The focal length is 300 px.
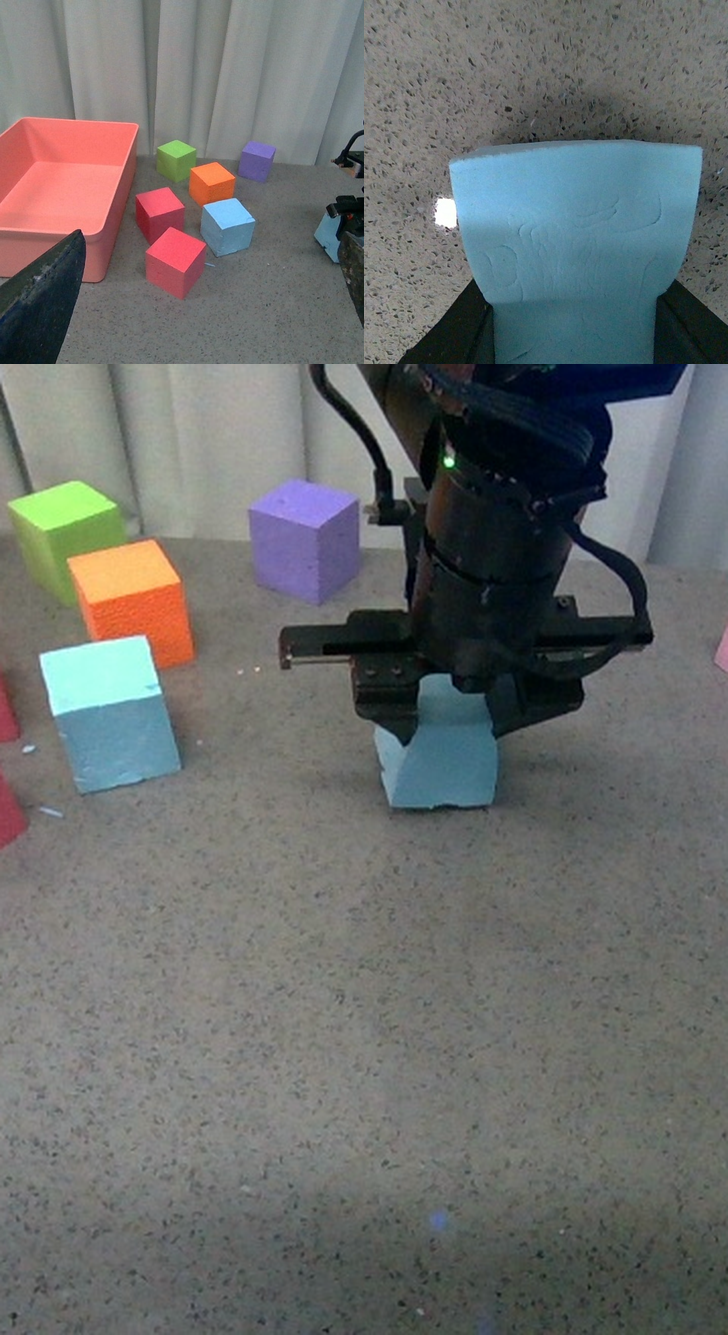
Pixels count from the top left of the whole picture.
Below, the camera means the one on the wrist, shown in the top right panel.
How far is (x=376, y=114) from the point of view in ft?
0.425

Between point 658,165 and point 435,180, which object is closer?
point 658,165

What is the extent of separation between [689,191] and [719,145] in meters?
0.073

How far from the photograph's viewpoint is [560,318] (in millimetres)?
74

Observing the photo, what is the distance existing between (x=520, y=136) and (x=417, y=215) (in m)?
0.060

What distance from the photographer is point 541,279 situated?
72 millimetres

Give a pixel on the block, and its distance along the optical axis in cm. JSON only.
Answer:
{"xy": [576, 228], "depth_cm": 7.1}

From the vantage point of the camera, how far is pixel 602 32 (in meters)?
0.124

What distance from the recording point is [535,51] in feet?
0.410

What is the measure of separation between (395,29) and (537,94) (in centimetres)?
6.6

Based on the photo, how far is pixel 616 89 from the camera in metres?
0.127

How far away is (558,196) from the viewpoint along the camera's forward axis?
0.070 meters

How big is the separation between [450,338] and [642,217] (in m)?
0.049

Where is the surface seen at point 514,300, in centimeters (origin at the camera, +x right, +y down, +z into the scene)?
(-0.8, 2.9, 7.3)

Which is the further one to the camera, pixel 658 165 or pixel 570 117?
pixel 570 117

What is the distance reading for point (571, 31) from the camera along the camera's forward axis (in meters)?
0.124

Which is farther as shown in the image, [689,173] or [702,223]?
[702,223]

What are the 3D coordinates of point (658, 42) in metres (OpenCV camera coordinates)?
(0.046, -0.057, 0.125)
